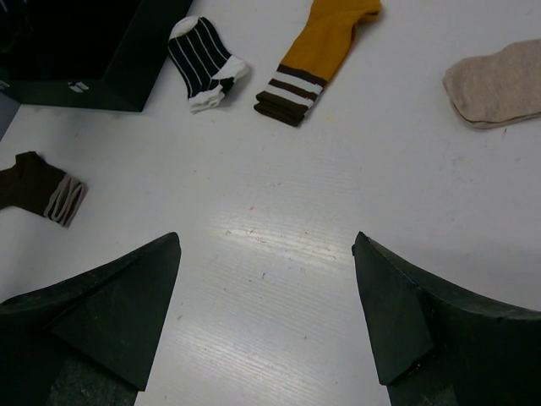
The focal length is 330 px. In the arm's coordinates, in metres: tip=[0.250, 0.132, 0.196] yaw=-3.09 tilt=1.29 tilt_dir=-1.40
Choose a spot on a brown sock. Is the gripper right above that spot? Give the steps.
Brown sock: at (493, 89)
Spot straight below the gripper: (351, 292)
Offset right in the picture ≈ 0.153 m
Offset up in the picture ≈ 0.181 m
Picture right, in the arm's axes = (cos(yaw), sin(yaw)) = (cos(-3.09), sin(-3.09)) = (-0.999, -0.052)
Picture up, in the arm's axes = (-sin(yaw), cos(yaw)) = (0.052, -0.999)
Move = offset right · picture right + offset up · picture up = 0.153 · (-0.999, -0.052) + 0.181 · (0.052, -0.999) = (-0.143, -0.189) m
New position = tip + move = (0.250, 0.132) + (-0.143, -0.189) = (0.107, -0.057) m
Distance to move = √((-0.143)² + (-0.189)²) = 0.237 m
Lined up (within 0.02 m)? 0.237 ≥ 0.02, so no
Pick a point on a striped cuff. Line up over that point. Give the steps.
Striped cuff: at (293, 89)
Spot straight below the gripper: (351, 292)
Offset right in the picture ≈ -0.050 m
Offset up in the picture ≈ 0.243 m
Picture right, in the arm's axes = (cos(yaw), sin(yaw)) = (cos(-3.09), sin(-3.09)) = (-0.999, -0.052)
Picture up, in the arm's axes = (-sin(yaw), cos(yaw)) = (0.052, -0.999)
Move = offset right · picture right + offset up · picture up = -0.050 · (-0.999, -0.052) + 0.243 · (0.052, -0.999) = (0.063, -0.240) m
New position = tip + move = (0.250, 0.132) + (0.063, -0.240) = (0.313, -0.108) m
Distance to move = √(0.063² + (-0.240)²) = 0.248 m
Lined up before the move (within 0.02 m)? 0.248 ≥ 0.02, so no
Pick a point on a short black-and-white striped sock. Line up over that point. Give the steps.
Short black-and-white striped sock: at (209, 69)
Spot straight below the gripper: (351, 292)
Offset right in the picture ≈ -0.177 m
Offset up in the picture ≈ 0.318 m
Picture right, in the arm's axes = (cos(yaw), sin(yaw)) = (cos(-3.09), sin(-3.09)) = (-0.999, -0.052)
Picture up, in the arm's axes = (-sin(yaw), cos(yaw)) = (0.052, -0.999)
Move = offset right · picture right + offset up · picture up = -0.177 · (-0.999, -0.052) + 0.318 · (0.052, -0.999) = (0.193, -0.308) m
New position = tip + move = (0.250, 0.132) + (0.193, -0.308) = (0.443, -0.176) m
Distance to move = √(0.193² + (-0.308)²) = 0.363 m
Lined up before the move (within 0.02 m)? 0.363 ≥ 0.02, so no
